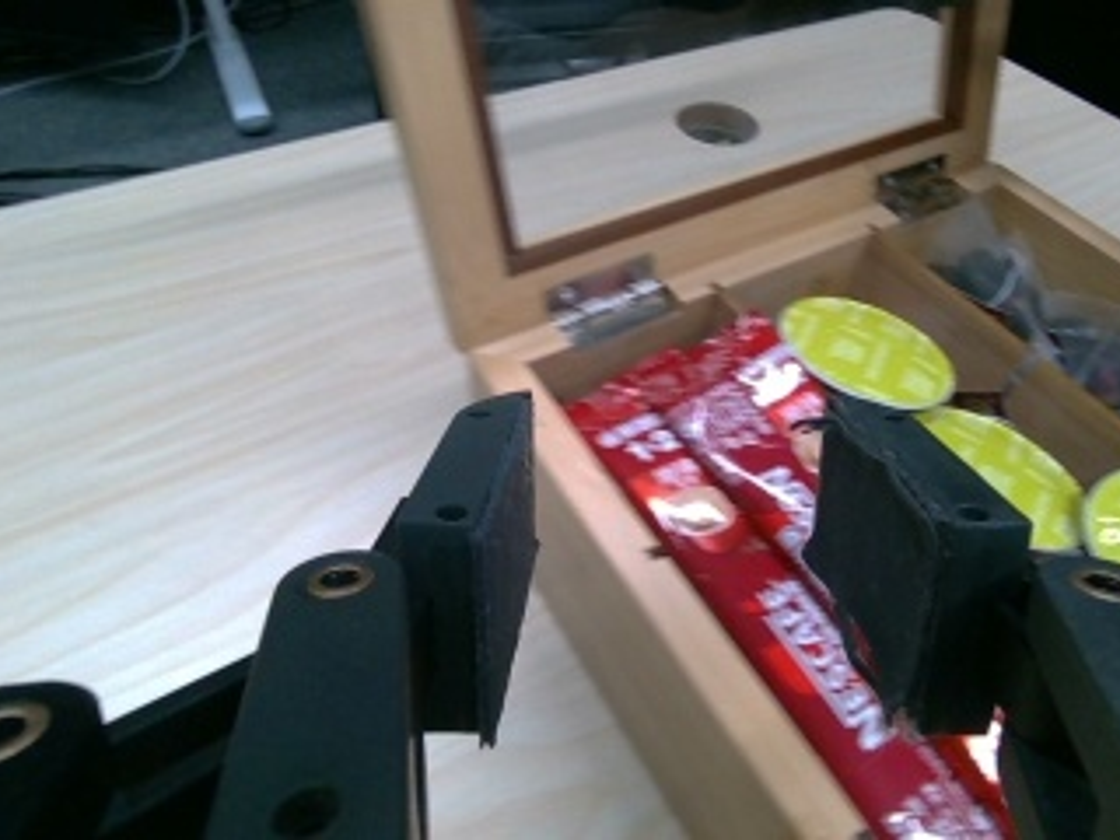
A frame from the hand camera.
Operator: How far into the scene is the hinge at (614, 299), counting from the camera?
(A) 9 inches
(B) 4 inches
Robot: (A)
